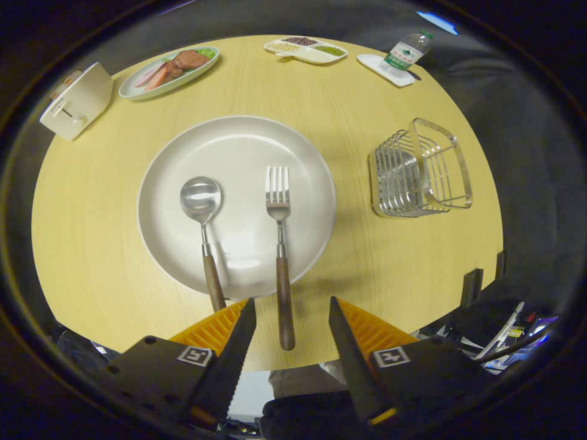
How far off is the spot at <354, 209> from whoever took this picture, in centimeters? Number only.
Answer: 22.3
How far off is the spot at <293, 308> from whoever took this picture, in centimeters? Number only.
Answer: 19.5
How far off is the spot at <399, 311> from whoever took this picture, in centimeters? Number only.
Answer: 20.8
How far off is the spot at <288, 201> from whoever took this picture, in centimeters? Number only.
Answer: 19.8
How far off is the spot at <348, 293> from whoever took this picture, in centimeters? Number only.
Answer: 20.5
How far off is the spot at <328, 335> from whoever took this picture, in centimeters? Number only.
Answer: 19.4
